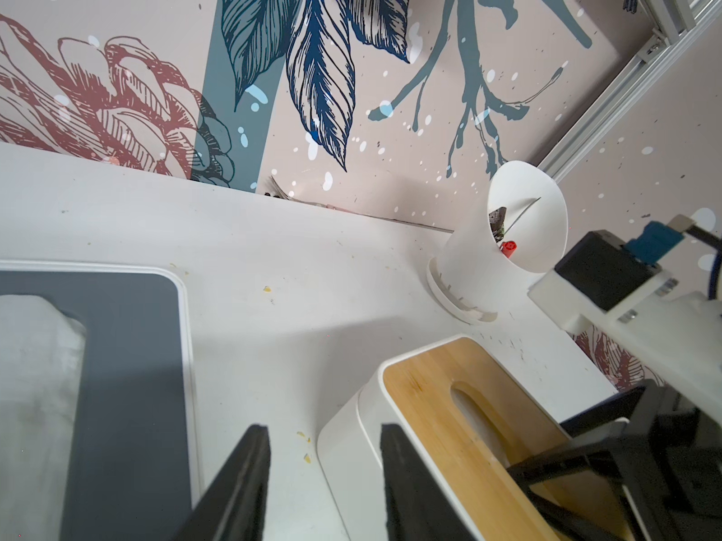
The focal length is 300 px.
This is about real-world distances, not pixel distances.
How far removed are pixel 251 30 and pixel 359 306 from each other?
31.0 cm

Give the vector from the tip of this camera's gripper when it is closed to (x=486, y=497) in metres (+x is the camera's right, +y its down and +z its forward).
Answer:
(0.067, 0.048, 0.052)

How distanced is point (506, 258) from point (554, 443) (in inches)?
8.42

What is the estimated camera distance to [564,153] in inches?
25.78

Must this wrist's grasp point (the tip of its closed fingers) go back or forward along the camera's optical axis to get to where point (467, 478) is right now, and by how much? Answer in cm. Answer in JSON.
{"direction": "forward", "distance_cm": 5.5}

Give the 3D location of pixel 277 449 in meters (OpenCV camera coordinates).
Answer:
(-0.058, 0.114, 0.204)

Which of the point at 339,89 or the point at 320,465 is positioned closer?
the point at 320,465

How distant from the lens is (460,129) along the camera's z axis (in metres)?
0.561

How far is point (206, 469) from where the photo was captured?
175 mm

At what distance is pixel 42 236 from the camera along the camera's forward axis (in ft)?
0.686

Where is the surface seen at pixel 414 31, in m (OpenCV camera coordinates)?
(0.068, -0.295, 0.405)

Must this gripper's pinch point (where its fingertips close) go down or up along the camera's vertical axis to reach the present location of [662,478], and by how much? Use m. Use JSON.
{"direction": "down", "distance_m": 0.028}

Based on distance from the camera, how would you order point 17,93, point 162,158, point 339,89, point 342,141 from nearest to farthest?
point 17,93, point 162,158, point 339,89, point 342,141

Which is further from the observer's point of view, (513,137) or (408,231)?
(513,137)

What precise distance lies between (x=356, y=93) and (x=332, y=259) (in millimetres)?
226

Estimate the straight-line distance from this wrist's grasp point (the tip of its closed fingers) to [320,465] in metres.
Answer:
0.143

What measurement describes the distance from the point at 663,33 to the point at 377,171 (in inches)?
18.75

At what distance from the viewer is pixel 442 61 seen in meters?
0.454

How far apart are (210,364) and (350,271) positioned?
0.203m

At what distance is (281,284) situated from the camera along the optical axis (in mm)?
308

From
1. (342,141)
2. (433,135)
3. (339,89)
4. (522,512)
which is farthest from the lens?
(433,135)

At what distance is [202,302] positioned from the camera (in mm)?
246

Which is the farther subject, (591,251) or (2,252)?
(2,252)

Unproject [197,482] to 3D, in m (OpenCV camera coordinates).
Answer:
(-0.095, 0.115, 0.169)

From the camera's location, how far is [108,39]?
262mm

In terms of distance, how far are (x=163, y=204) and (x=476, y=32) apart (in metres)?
0.470

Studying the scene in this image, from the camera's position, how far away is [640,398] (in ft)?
0.633
